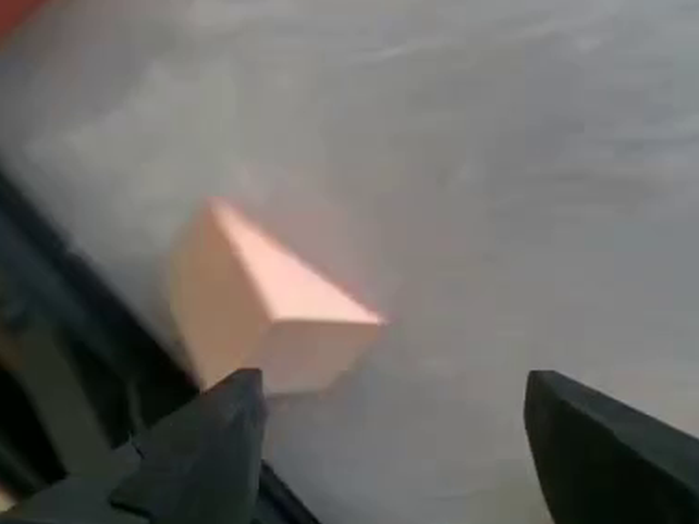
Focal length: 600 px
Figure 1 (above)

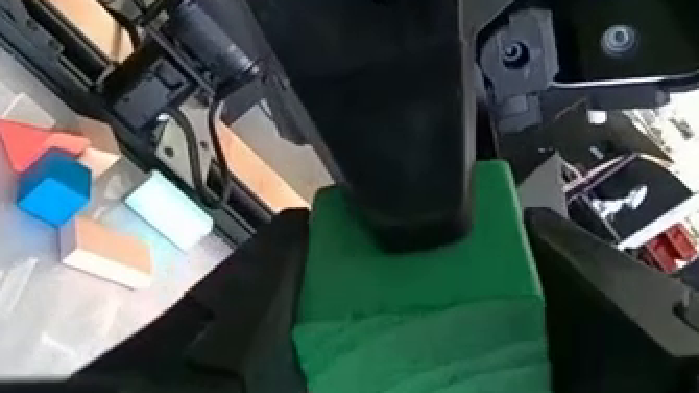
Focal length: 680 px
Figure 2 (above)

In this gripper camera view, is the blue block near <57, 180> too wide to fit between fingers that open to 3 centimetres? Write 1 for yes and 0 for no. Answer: 1
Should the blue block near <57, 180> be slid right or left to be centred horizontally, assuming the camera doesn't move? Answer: right
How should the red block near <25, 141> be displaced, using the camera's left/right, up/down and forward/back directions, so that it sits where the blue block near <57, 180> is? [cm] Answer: right 3.1, down 2.3, back 2.7
